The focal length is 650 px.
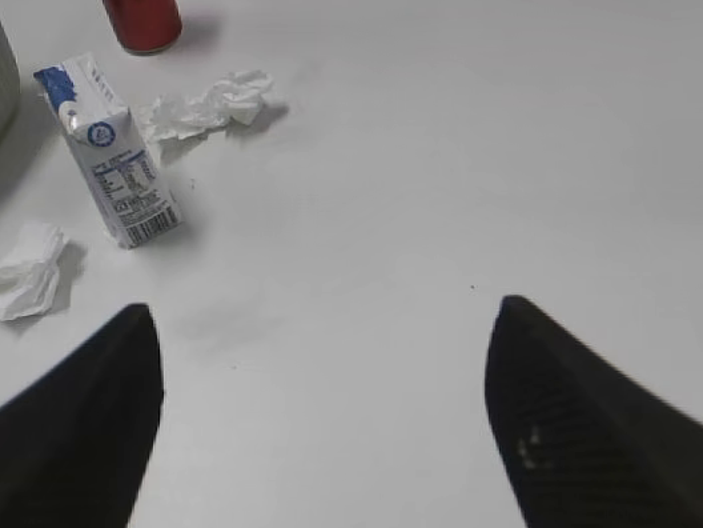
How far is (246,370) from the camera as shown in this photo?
0.371m

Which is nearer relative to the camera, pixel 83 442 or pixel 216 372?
pixel 83 442

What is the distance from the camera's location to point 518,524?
32.1 centimetres

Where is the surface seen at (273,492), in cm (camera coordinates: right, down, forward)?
(-3.9, 11.3, 33.4)

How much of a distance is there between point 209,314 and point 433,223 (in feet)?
0.499

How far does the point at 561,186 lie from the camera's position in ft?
1.431

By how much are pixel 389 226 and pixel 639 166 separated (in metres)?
0.174

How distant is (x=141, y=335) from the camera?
0.358ft

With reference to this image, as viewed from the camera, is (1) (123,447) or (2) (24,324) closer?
(1) (123,447)

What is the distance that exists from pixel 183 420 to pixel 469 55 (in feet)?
1.142

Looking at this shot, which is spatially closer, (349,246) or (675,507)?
(675,507)

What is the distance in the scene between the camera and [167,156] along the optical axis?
467 millimetres

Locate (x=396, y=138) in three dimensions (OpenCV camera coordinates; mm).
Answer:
(32, -91, 467)

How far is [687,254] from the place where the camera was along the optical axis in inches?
15.82

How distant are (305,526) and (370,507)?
3.2cm

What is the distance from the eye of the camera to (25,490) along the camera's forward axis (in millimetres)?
72

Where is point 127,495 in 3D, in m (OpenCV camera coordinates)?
(-0.035, 0.036, 0.106)

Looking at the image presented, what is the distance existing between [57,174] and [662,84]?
0.446 m

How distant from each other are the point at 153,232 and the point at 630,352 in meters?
0.294

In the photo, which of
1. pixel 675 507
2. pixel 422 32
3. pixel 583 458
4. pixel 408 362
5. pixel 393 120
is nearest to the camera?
pixel 675 507

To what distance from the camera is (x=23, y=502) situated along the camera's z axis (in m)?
0.071

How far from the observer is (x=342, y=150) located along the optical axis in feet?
1.519

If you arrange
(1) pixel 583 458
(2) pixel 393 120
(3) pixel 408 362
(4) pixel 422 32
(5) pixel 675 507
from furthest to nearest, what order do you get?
(4) pixel 422 32 → (2) pixel 393 120 → (3) pixel 408 362 → (1) pixel 583 458 → (5) pixel 675 507
